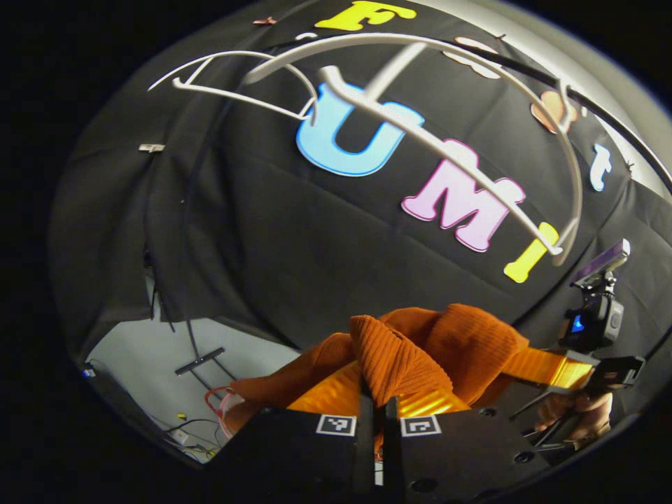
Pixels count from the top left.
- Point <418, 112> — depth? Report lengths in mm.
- 504 millimeters.
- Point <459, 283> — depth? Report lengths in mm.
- 713 millimeters.
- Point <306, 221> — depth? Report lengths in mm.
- 724 millimeters.
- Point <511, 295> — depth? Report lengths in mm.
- 693 millimeters.
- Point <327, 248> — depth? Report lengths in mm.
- 753 millimeters.
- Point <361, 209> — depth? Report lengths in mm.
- 674 millimeters.
